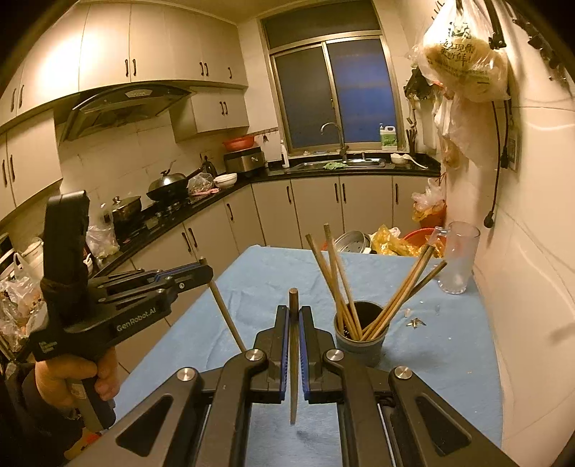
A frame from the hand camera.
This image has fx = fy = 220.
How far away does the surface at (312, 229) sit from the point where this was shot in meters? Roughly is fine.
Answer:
Maybe 1.7 m.
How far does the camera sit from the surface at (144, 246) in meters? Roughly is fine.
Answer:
I'd say 0.9 m.
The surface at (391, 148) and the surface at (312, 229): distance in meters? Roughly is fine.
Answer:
It comes to 1.0 m.
